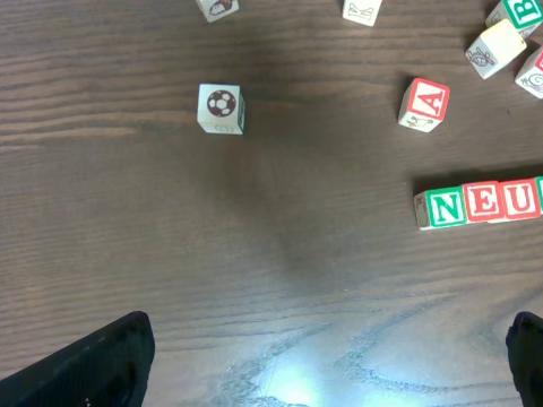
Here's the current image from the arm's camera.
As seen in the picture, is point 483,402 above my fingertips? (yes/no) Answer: no
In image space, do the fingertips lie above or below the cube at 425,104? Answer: below
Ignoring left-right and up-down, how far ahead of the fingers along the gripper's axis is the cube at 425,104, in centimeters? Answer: about 22.3 centimetres
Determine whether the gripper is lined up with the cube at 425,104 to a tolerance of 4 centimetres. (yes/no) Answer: no
